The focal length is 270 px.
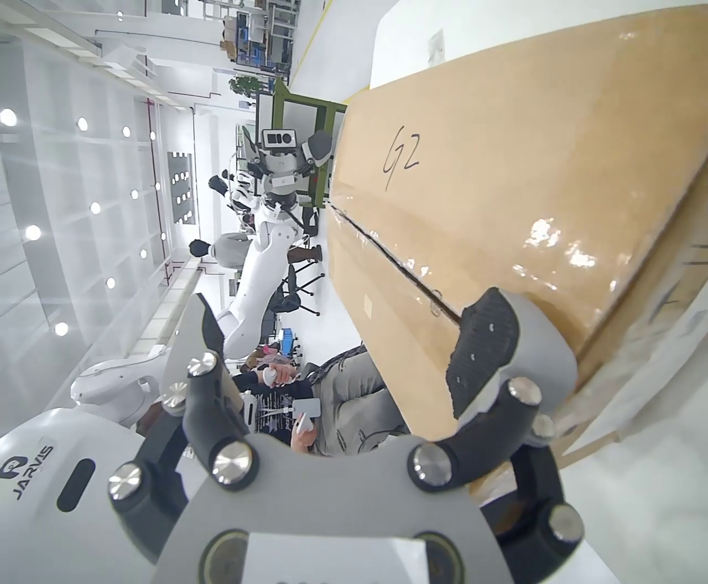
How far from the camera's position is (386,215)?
0.194m

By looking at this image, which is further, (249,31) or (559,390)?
(249,31)

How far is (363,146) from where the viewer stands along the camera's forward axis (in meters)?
0.243

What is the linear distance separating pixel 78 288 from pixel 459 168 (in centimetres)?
606.2

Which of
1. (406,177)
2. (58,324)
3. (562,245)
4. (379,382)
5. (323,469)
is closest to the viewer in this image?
(323,469)

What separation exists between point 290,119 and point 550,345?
6.574 ft

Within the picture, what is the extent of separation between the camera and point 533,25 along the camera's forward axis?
0.242 m

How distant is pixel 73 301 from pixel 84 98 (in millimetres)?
3477

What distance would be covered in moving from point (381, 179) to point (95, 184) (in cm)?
643.8

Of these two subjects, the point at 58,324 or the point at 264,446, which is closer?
the point at 264,446

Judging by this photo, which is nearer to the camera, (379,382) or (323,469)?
(323,469)

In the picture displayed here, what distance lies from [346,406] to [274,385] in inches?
12.47

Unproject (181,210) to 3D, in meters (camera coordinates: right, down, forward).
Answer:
(-3.892, -1.726, 6.218)

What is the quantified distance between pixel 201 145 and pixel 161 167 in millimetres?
1072

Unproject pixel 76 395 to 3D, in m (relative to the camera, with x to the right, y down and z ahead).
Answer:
(-0.503, 0.210, 0.466)

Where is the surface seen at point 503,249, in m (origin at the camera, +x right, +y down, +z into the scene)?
(0.062, -0.013, 0.101)

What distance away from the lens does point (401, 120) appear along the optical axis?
0.178 metres

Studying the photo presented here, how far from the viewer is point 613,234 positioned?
0.068 m

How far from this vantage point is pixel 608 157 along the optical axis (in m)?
0.068

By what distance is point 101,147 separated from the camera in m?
4.586

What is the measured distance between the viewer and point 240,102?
5788mm

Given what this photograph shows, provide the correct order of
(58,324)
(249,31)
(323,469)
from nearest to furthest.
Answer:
(323,469)
(58,324)
(249,31)

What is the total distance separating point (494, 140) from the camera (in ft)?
0.341
